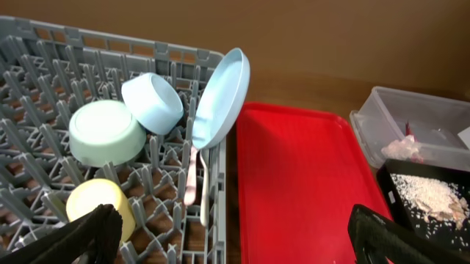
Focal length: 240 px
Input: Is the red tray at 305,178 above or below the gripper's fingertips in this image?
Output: In the image, the red tray at 305,178 is above the gripper's fingertips.
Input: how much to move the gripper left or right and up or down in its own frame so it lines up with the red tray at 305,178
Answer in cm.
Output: The in-plane displacement from the gripper axis to the red tray at 305,178 amounts to 14.5 centimetres right and 22.8 centimetres down.
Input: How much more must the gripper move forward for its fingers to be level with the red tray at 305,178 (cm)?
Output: Something like 32.8 centimetres.
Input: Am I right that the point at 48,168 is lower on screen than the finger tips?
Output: No.
